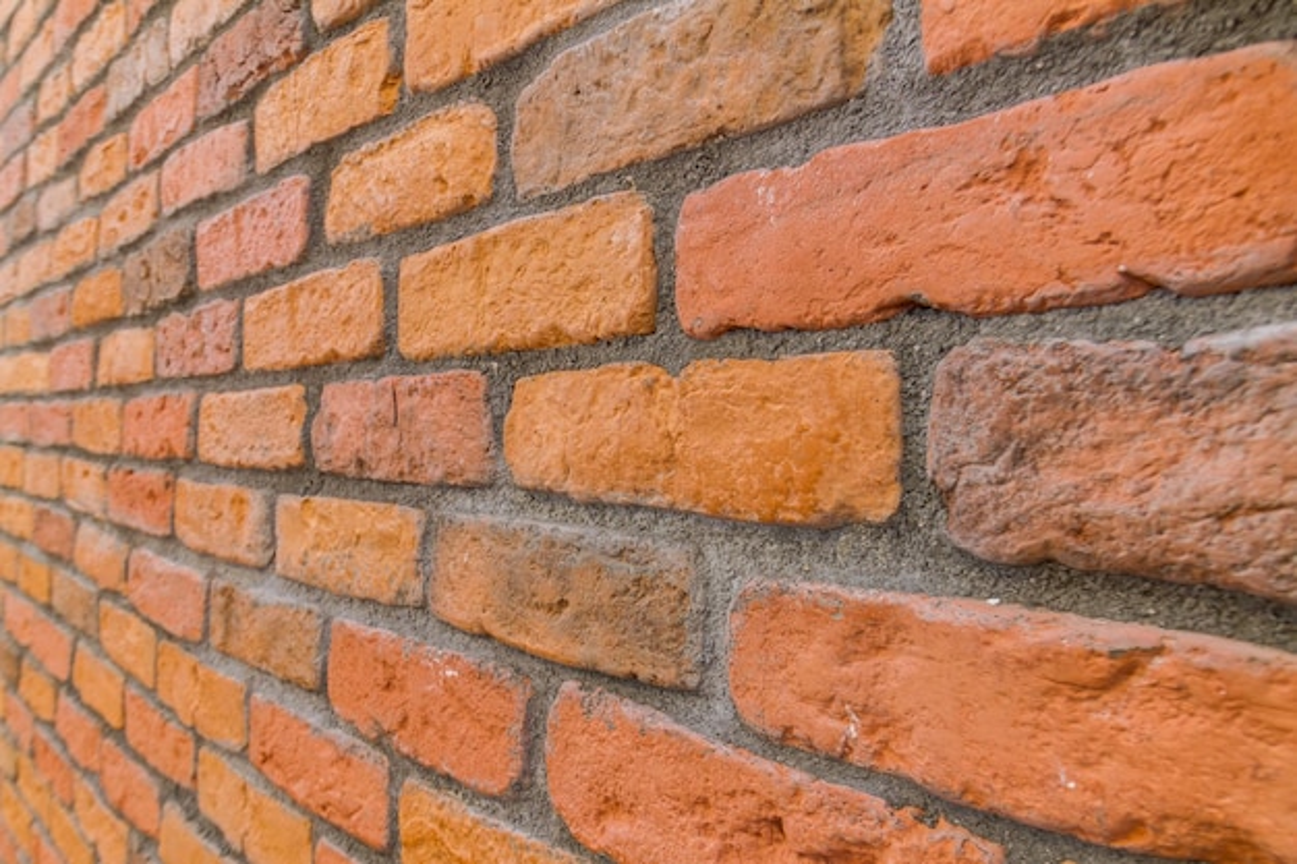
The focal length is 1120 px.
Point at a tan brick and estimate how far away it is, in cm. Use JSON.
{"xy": [533, 284], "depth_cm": 56.5}
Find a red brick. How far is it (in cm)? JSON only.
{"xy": [719, 436], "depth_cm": 48.2}
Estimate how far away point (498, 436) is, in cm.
59.0
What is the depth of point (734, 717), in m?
0.478
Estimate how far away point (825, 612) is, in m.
0.446
